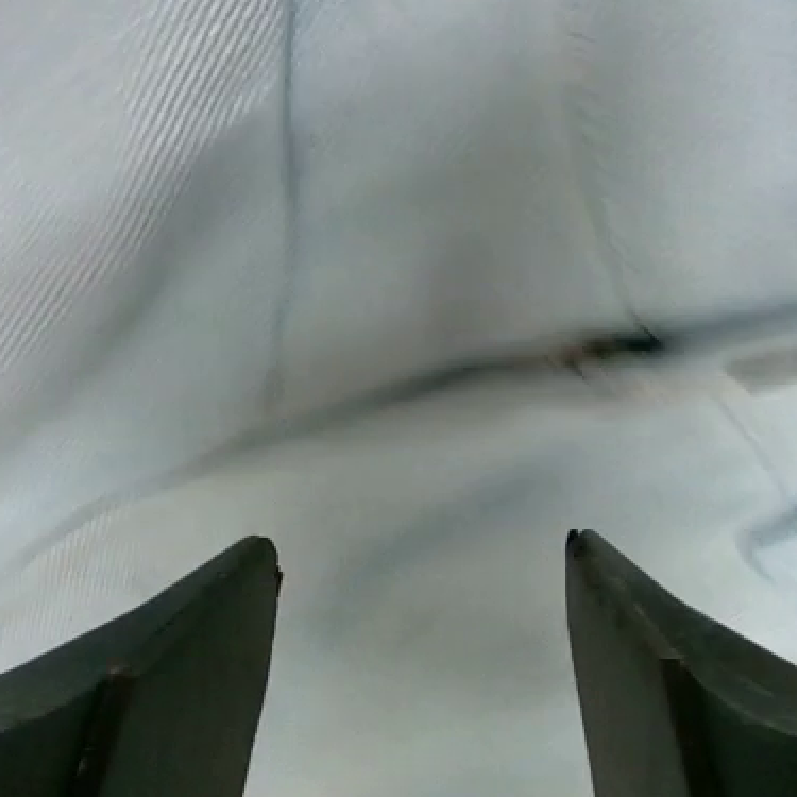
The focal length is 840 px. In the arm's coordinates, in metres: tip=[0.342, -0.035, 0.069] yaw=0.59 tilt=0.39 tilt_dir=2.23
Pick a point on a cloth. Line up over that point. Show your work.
Cloth: pixel (407, 309)
Spot straight below the gripper: (432, 434)
Error right in the image ≈ -0.004 m
Error up in the image ≈ 0.029 m
Image right, in the arm's axes = (cos(yaw), sin(yaw)) = (cos(0.59), sin(0.59)) = (0.831, 0.556)
Image up, in the arm's axes = (-sin(yaw), cos(yaw)) = (-0.556, 0.831)
Move = error right × image right + error up × image up = -0.004 × (0.831, 0.556) + 0.029 × (-0.556, 0.831) = (-0.019, 0.022) m
New position = tip + move = (0.342, -0.035) + (-0.019, 0.022) = (0.323, -0.013) m
Distance to move = √((-0.019)² + 0.022²) = 0.029 m
Lined up already (within 0.02 m)? 0.029 ≥ 0.02, so no
